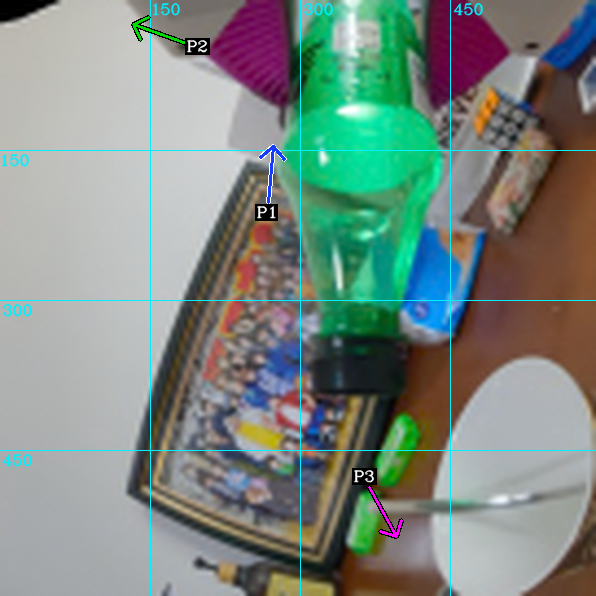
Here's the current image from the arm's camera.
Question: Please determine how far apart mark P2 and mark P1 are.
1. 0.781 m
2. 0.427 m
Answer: 1

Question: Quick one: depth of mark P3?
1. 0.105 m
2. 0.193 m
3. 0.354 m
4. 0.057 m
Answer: 3

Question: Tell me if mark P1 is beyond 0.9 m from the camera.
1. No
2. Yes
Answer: 1

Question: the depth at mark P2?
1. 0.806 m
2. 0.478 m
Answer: 1

